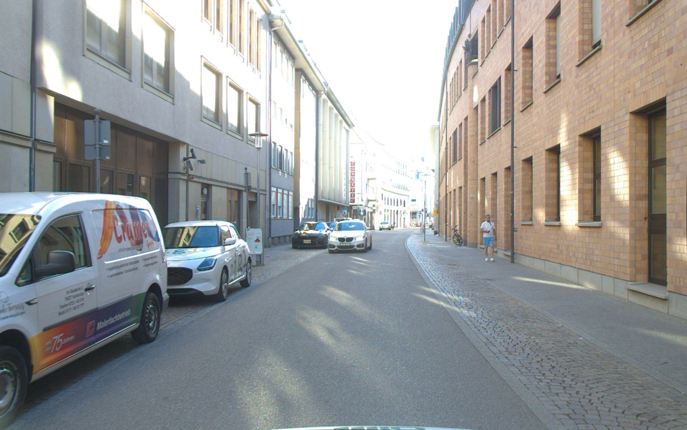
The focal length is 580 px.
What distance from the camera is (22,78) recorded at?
10.7 meters

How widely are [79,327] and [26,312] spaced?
839 mm

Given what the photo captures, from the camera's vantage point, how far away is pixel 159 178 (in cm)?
1881

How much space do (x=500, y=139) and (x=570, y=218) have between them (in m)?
9.67

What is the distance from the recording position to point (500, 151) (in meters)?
24.2

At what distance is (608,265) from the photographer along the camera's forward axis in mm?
12461

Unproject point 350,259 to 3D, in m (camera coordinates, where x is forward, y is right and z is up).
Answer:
(21.10, 0.04, -1.67)

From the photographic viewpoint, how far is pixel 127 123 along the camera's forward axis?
15301 millimetres

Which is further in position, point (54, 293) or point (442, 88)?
point (442, 88)

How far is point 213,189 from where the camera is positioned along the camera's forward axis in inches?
877

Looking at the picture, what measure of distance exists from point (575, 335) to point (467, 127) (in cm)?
2765

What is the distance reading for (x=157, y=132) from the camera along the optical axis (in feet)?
55.5

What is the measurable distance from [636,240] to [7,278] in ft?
35.1

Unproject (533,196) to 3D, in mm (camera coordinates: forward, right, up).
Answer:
(20276, 6474, 497)

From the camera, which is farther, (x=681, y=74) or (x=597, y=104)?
(x=597, y=104)

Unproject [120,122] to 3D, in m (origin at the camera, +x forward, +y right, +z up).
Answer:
(15.16, -5.99, 2.22)

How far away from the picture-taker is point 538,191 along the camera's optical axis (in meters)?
18.2

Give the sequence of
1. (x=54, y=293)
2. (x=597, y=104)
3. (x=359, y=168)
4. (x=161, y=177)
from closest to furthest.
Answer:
(x=54, y=293), (x=597, y=104), (x=161, y=177), (x=359, y=168)

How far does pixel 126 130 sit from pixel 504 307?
1143cm

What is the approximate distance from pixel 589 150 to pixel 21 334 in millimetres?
13097

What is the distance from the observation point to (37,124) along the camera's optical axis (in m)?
11.4

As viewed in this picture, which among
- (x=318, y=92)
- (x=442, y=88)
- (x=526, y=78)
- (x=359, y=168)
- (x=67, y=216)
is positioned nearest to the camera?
(x=67, y=216)

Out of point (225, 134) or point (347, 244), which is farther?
point (347, 244)
